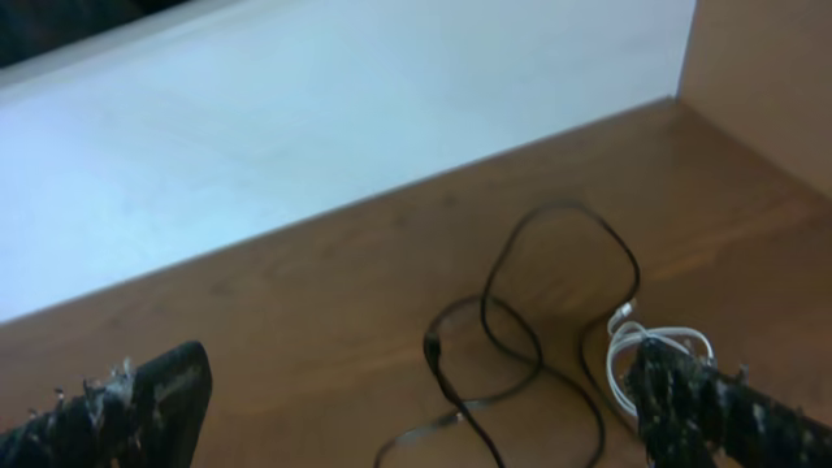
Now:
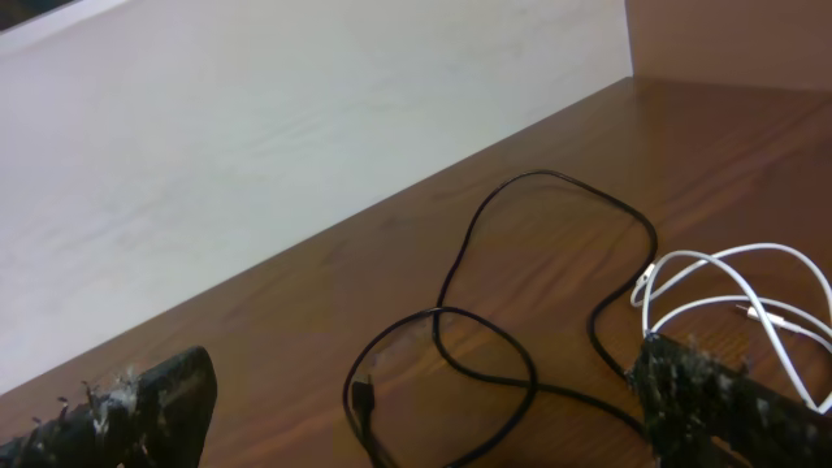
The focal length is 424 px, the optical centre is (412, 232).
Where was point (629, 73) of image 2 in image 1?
[673, 92]
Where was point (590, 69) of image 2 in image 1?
[640, 88]
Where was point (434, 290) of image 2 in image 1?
[482, 280]
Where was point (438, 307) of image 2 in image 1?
[485, 295]
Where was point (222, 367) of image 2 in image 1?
[329, 300]
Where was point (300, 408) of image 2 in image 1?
[391, 344]
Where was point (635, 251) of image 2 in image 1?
[622, 287]
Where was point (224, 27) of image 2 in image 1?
[346, 38]
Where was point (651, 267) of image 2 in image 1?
[627, 306]
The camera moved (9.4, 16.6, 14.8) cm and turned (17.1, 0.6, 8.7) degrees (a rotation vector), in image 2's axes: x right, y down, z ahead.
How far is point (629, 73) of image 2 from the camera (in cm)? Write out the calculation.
In image 1: (673, 92)
Lens distortion: small
Corrected for the turn = (673, 92) rotated by (-17.1, -0.6, -8.7) degrees = (638, 189)
Disparity in y = 189 - 73 = 116 px
Pixels from centre = 189 - 232 = -43 px
Depth = (focal length * move down - pixels from centre * move ahead) / disparity = (424 * 16.6 - (-43) * 14.8) / 116 = (7038.4 - (-636.4)) / 116 = 7674.8 / 116 = 66.2 cm
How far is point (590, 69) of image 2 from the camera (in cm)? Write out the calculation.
In image 1: (640, 88)
Lens distortion: small
Corrected for the turn = (640, 88) rotated by (-17.1, -0.6, -8.7) degrees = (607, 190)
Disparity in y = 190 - 69 = 121 px
Pixels from centre = 190 - 232 = -42 px
Depth = (focal length * move down - pixels from centre * move ahead) / disparity = (424 * 16.6 - (-42) * 14.8) / 121 = (7038.4 - (-621.6)) / 121 = 7660 / 121 = 63.3 cm
